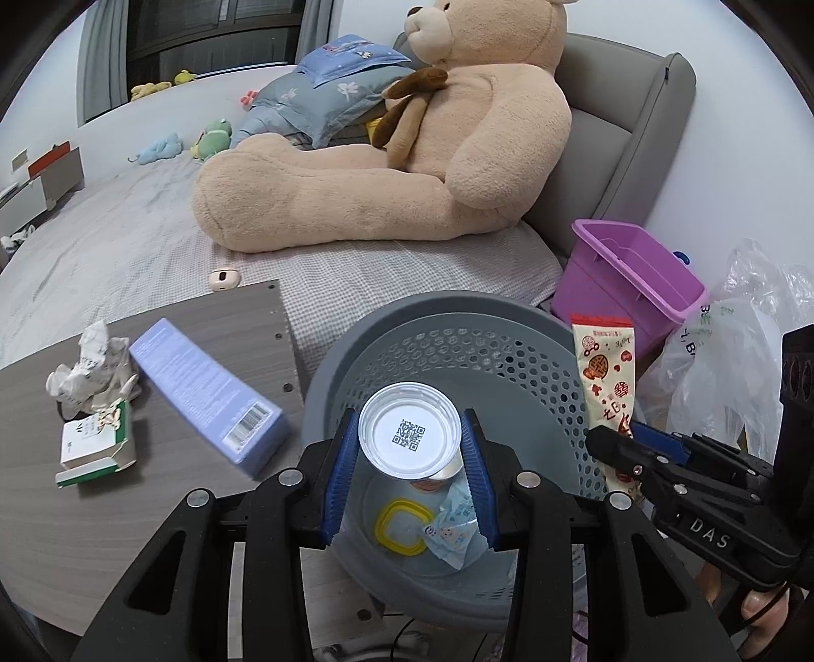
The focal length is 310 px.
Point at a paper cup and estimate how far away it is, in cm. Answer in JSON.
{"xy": [408, 421], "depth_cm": 12.1}
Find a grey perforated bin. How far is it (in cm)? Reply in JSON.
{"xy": [498, 355], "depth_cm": 31.5}
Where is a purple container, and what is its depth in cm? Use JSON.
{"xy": [620, 272], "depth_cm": 38.1}
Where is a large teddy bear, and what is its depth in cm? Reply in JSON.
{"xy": [493, 134], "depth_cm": 35.7}
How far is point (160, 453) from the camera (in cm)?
16.2
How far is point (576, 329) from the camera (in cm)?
15.9
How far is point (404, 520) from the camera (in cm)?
32.4
